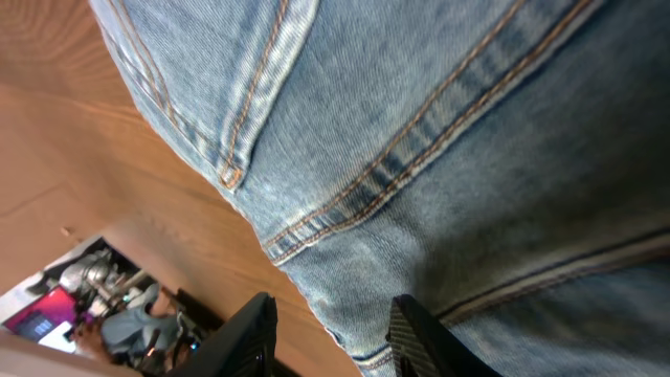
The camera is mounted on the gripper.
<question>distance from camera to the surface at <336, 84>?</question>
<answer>7.7 centimeters</answer>
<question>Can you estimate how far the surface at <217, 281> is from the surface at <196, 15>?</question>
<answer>38.5 centimeters</answer>
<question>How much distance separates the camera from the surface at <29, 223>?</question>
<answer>76.1 centimeters</answer>
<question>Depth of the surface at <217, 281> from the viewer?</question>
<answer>41.7 centimeters</answer>
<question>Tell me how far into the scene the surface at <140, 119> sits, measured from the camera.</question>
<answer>27.9 centimeters</answer>
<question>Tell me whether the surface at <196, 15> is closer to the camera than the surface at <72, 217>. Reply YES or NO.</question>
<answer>YES</answer>
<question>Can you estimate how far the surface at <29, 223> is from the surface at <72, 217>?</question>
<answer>7.8 centimeters</answer>
